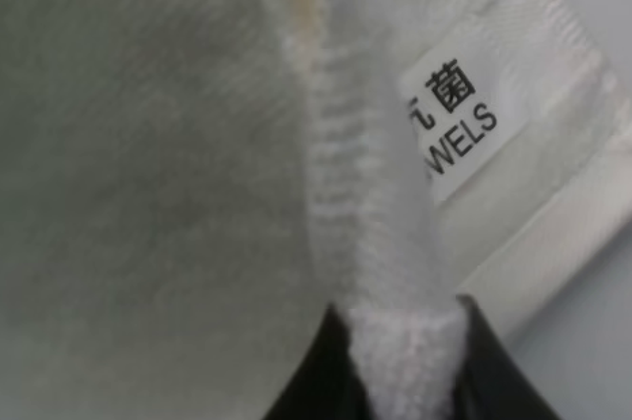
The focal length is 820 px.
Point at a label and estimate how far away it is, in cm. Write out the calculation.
Pixel: (460, 92)
Endpoints: (415, 65), (495, 153)
Size in the image = √((495 − 415)² + (153 − 65)²) = 119 px
Physical size ≈ 3.0 cm
Distance from the camera = focal length × physical size ÷ size in the image = 820 × 3.0 ÷ 119 = 20.7 cm
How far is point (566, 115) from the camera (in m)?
0.209
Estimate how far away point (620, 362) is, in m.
0.213
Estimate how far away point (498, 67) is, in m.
0.204
